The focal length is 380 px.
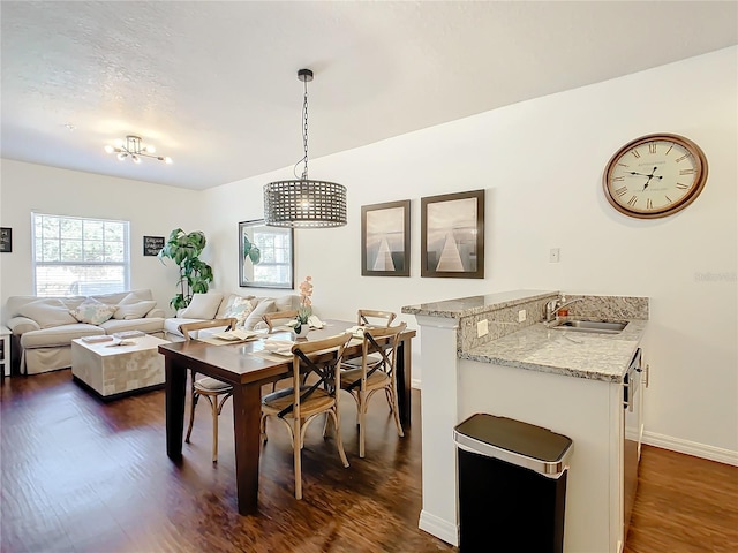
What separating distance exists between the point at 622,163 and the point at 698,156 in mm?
418

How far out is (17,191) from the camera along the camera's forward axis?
5.02 m

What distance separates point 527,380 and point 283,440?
1960mm

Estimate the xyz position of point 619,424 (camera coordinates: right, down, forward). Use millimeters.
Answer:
(948, 560, 1427)

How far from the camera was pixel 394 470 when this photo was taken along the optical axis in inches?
94.0

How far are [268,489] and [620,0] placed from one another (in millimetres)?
3297

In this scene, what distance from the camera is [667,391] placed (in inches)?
104

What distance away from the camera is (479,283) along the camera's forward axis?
3.51m

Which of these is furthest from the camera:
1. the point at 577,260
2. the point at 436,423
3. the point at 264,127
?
the point at 264,127

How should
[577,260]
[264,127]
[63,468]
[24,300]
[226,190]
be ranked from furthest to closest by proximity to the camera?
[226,190], [24,300], [264,127], [577,260], [63,468]

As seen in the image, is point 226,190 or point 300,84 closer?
point 300,84

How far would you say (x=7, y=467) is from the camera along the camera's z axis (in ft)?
7.88

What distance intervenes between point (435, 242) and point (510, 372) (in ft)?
7.47

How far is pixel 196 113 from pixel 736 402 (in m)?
4.60

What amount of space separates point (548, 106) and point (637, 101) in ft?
1.97

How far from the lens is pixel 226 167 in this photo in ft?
17.3

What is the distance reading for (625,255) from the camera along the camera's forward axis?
2760 mm

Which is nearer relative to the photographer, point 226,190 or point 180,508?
point 180,508

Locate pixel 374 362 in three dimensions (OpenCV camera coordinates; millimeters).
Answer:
(43, 717, 3152)

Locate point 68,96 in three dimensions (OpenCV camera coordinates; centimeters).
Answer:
(-239, -143, 300)

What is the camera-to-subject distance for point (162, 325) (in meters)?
5.65

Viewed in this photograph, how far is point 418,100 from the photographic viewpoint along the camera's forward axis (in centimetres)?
312

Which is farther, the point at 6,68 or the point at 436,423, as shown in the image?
the point at 6,68
